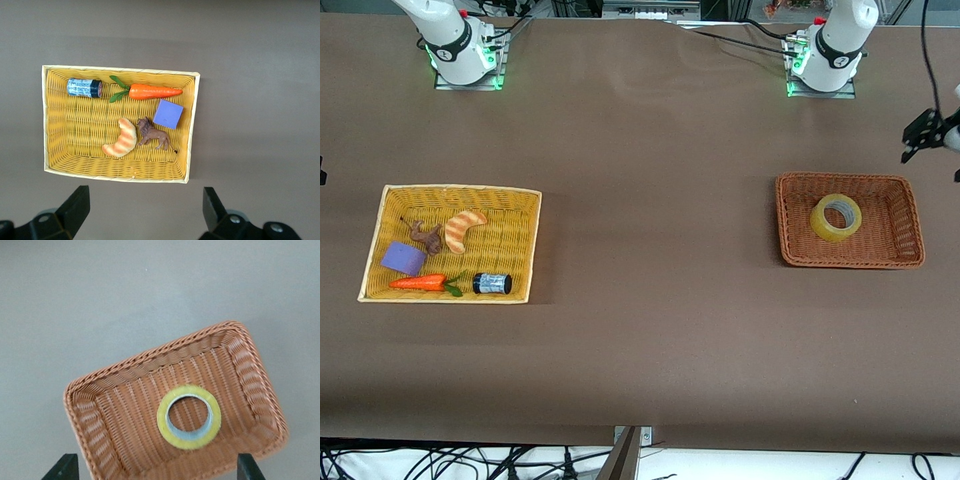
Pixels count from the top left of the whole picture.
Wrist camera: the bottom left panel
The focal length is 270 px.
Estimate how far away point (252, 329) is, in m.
0.526
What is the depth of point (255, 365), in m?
0.462
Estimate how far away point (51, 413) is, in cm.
52.2
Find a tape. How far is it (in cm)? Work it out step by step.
Position in the image: (189, 416)
Edges: (189, 385), (189, 449)
Apparent span = 449 - 385 = 64 px
Actual span ≈ 11.7 cm
Distance = focal length · actual span / apparent span = 270 · 11.7 / 64 = 49.4 cm
